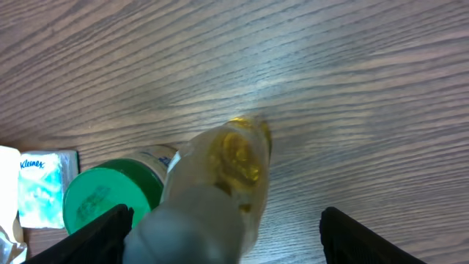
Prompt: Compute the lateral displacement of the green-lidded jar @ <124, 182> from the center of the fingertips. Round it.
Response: left by 7 centimeters

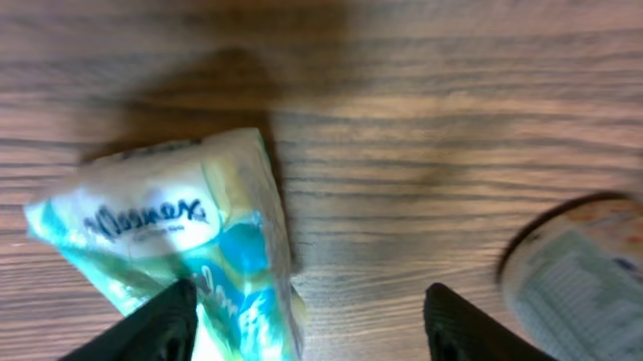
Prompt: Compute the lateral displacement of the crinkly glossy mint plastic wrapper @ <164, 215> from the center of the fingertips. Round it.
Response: left by 4 centimeters

